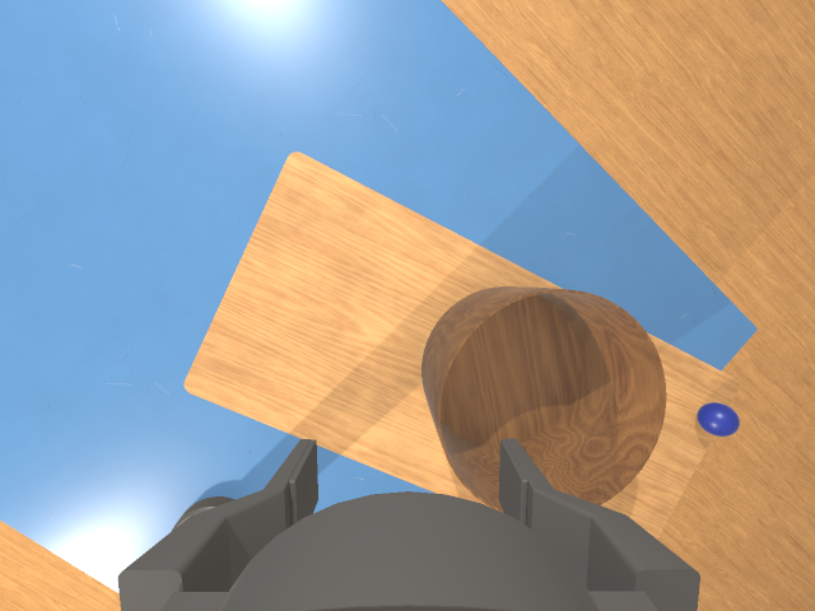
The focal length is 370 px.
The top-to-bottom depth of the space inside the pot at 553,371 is 0.123 meters.
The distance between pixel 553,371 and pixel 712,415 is 0.197 meters.
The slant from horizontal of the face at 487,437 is 1 degree.
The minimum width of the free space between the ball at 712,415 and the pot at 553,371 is 0.156 meters.
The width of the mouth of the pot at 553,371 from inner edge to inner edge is 0.197 meters.
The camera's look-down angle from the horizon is 82 degrees.
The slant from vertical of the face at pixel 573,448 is 2 degrees.
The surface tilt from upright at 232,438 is 90 degrees.
